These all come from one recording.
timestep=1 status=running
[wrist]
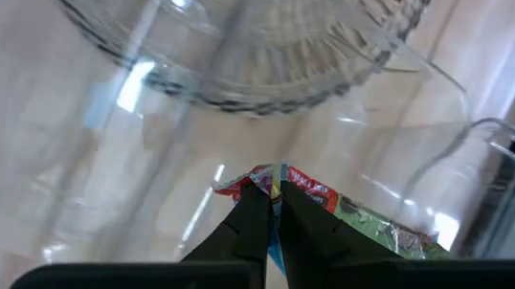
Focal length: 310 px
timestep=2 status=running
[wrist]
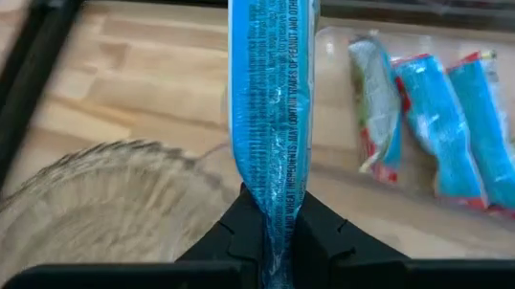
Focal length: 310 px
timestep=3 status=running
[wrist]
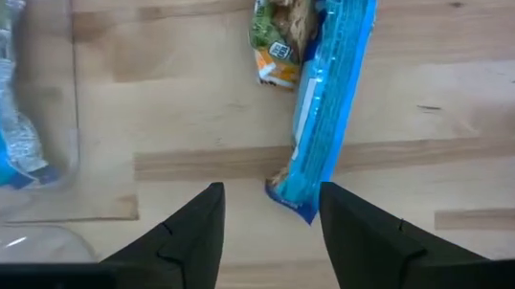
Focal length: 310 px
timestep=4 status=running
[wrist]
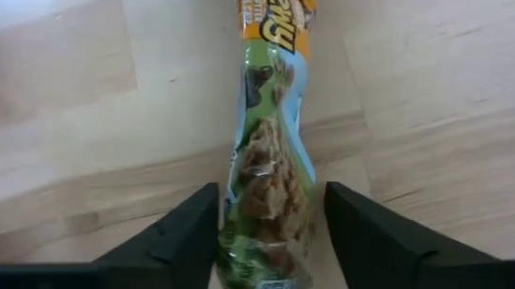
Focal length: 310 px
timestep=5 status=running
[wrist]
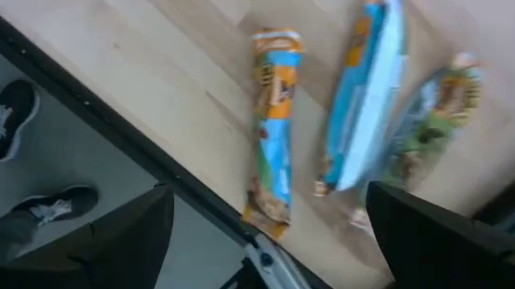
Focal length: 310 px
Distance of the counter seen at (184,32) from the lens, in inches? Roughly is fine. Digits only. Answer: 8
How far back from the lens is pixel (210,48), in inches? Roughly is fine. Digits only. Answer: 8
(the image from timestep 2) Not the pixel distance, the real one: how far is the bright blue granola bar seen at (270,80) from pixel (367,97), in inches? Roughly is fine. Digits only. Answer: 8
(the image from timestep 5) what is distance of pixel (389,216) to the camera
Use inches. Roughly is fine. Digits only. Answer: 4
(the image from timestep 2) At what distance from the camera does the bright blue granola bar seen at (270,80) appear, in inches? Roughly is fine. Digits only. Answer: 4
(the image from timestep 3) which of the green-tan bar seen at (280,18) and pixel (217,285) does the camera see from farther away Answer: pixel (217,285)
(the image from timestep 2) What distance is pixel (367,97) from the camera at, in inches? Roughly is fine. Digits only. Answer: 10
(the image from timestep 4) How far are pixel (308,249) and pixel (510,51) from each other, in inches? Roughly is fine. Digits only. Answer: 4
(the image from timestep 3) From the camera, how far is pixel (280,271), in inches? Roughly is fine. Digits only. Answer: 8
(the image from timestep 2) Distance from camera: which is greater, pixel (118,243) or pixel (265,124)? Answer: pixel (118,243)
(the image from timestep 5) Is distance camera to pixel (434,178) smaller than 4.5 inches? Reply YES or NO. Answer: NO.
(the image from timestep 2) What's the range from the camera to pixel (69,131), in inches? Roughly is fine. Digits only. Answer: 15
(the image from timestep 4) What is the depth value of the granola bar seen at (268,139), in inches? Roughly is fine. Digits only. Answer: 3
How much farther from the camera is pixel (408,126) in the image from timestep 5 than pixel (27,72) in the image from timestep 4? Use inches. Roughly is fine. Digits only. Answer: 3
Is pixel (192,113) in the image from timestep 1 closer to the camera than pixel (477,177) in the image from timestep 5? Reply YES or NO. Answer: NO.
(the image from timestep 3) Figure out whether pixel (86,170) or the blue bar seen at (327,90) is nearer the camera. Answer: blue bar seen at (327,90)
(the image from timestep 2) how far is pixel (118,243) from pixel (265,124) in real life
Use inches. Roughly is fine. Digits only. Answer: 11
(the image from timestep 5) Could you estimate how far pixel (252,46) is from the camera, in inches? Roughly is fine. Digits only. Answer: 8
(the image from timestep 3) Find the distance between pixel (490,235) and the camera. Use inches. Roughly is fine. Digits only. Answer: 8
